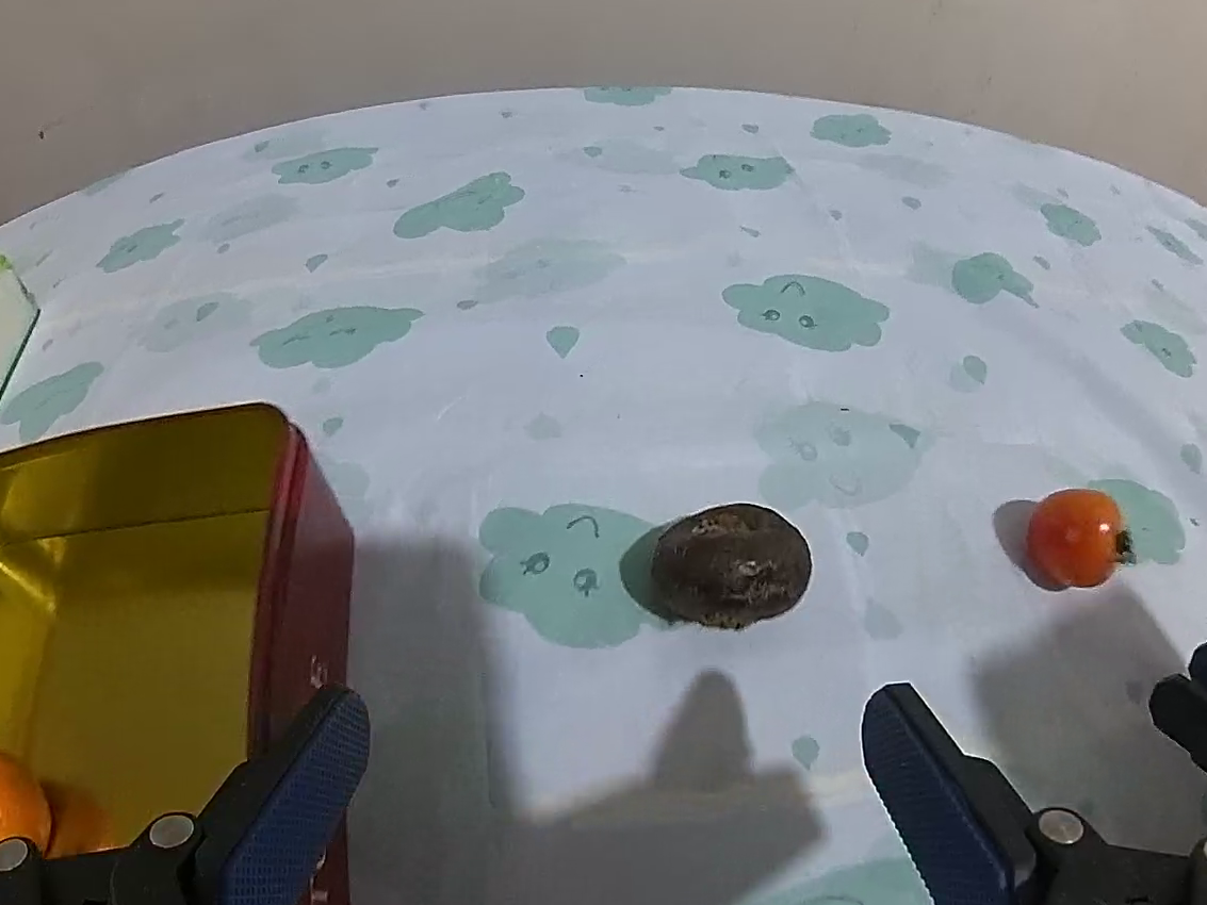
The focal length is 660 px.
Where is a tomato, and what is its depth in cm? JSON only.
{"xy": [1075, 542], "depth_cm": 16.8}
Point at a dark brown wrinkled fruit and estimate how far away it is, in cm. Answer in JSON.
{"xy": [731, 566], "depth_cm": 15.0}
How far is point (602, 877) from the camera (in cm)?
13.7
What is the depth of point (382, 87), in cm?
73.3
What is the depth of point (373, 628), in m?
0.17
